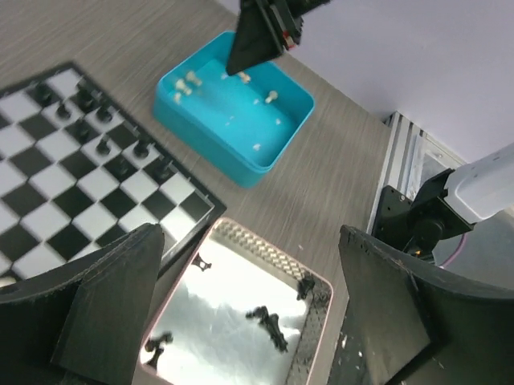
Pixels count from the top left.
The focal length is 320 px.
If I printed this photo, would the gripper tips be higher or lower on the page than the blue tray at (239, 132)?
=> Lower
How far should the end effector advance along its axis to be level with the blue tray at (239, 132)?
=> 30.3 cm
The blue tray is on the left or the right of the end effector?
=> Left
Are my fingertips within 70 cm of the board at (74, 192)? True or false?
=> True
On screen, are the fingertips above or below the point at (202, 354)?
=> Above
